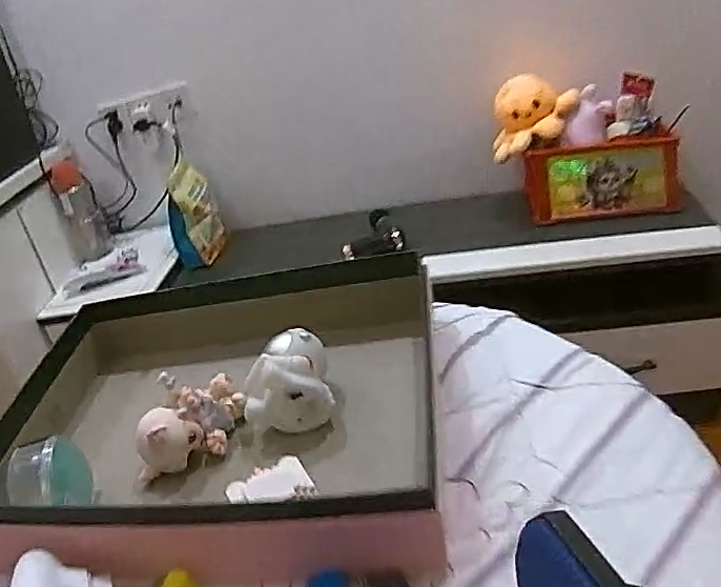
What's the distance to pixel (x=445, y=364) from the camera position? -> 1.4 feet
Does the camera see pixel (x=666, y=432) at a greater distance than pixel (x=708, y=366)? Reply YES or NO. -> NO
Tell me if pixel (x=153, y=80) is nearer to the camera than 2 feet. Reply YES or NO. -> NO
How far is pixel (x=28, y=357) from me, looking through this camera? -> 4.2 feet
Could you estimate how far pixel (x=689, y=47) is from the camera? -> 4.1 feet
